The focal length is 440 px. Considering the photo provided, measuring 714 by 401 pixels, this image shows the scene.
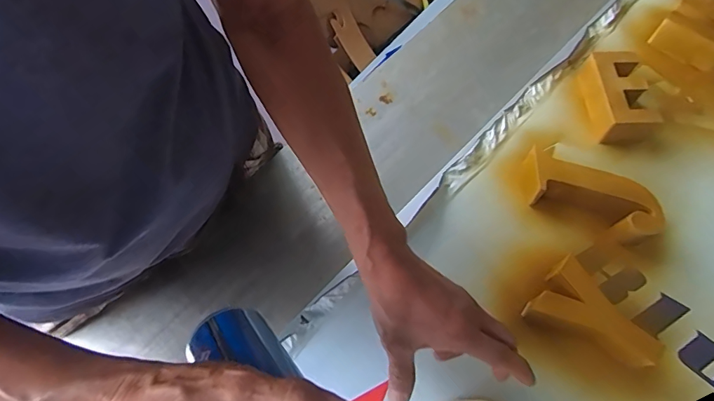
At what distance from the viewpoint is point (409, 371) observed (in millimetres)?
384

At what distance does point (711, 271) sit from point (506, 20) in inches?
16.91

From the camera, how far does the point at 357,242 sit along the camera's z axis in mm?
369

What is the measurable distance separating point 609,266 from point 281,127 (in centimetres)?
37.4

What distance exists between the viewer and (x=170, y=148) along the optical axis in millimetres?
302

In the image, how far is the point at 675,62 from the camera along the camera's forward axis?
0.60 m

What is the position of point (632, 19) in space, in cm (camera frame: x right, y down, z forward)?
(39.2, -25.6, 63.0)

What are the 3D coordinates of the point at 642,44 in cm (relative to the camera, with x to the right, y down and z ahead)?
(39.9, -21.8, 62.0)

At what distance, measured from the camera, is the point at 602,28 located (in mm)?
625

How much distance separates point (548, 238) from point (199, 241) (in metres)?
0.41

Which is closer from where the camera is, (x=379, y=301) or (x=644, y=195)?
(x=379, y=301)

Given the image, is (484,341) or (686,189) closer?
(484,341)

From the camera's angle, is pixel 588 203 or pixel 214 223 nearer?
pixel 588 203

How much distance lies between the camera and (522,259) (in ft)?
1.59

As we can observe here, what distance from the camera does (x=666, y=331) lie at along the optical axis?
1.489 feet

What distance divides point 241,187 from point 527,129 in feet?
1.20

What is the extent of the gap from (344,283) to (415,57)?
374 millimetres

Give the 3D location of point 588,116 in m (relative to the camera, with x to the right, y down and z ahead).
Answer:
(0.285, -0.104, 0.548)

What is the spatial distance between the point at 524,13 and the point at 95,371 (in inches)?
27.45

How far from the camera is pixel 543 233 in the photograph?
0.50 meters

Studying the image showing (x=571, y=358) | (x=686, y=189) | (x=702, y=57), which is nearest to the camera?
(x=571, y=358)

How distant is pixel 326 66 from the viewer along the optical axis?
363 mm

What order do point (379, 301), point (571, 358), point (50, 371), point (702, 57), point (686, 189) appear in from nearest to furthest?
point (50, 371), point (379, 301), point (571, 358), point (686, 189), point (702, 57)
